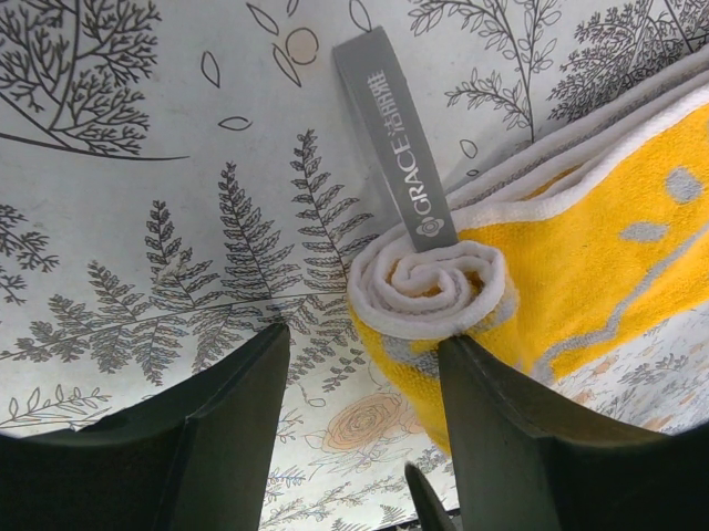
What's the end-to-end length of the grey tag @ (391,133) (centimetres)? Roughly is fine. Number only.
6
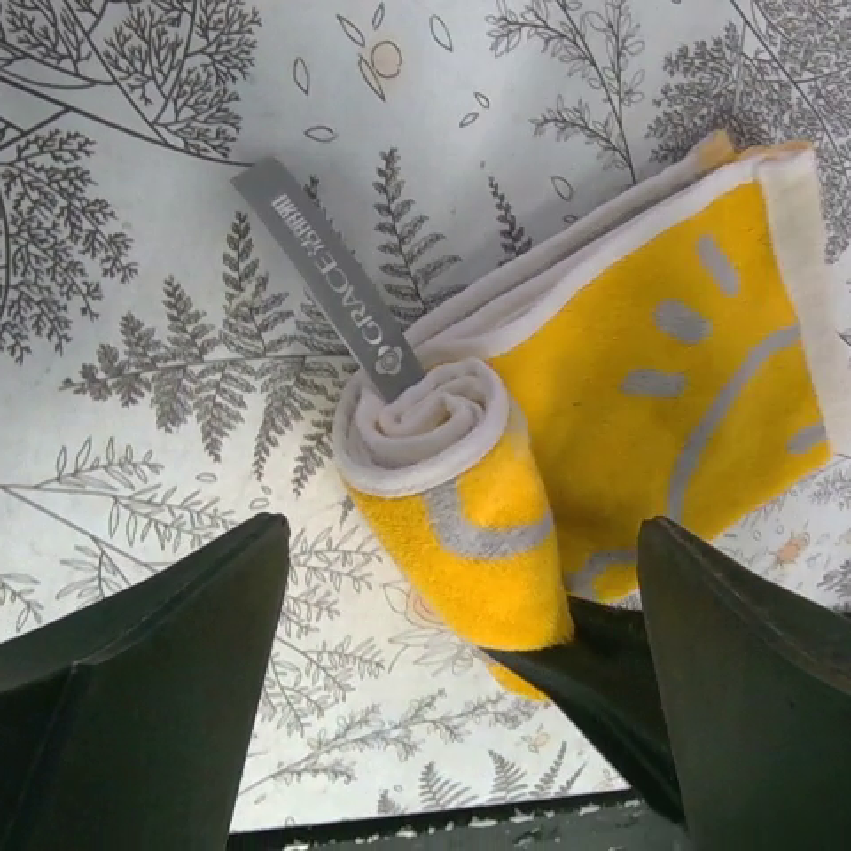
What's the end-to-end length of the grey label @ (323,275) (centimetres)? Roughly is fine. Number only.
6
